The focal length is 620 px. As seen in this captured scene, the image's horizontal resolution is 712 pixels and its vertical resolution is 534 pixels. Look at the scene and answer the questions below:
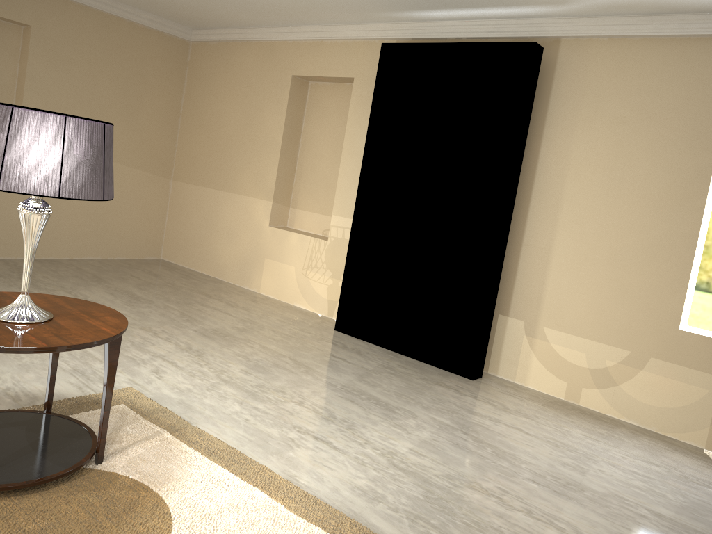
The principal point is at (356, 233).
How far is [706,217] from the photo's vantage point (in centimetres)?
349

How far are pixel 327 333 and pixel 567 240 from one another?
1803 mm

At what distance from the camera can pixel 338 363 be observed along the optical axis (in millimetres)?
3829

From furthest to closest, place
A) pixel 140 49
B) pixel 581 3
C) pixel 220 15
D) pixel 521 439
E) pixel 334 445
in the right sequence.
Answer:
pixel 140 49 > pixel 220 15 > pixel 581 3 > pixel 521 439 > pixel 334 445

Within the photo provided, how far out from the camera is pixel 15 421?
227 centimetres

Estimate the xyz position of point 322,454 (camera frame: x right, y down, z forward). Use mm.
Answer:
(-137, 911, 2545)

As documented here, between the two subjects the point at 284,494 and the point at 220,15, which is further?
the point at 220,15

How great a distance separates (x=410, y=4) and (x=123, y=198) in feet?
11.2

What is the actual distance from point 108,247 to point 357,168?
269 centimetres

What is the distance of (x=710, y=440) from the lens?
11.0 feet

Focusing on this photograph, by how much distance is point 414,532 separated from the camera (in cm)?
208

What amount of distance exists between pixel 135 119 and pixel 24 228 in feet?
13.7

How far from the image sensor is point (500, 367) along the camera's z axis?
4100mm

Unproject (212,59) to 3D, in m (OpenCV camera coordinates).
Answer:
(-1.40, -1.71, 6.02)

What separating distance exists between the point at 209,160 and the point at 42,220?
4061 millimetres

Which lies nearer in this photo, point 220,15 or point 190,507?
point 190,507

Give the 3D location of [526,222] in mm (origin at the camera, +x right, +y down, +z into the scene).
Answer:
(1115, -73, 4024)

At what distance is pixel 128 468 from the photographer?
215cm

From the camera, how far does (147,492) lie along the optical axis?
2024 mm

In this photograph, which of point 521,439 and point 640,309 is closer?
point 521,439

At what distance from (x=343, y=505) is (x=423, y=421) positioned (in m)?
1.00

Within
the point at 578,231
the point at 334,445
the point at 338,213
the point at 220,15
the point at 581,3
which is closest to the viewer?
the point at 334,445

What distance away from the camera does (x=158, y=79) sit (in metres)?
6.02
